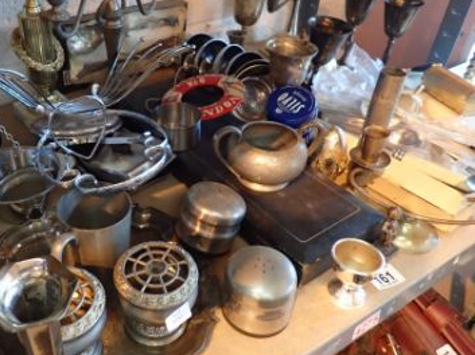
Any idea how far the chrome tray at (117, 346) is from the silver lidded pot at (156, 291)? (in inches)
Approx. 3.6 inches.
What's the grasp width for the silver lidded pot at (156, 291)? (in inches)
Approx. 3.5 inches.
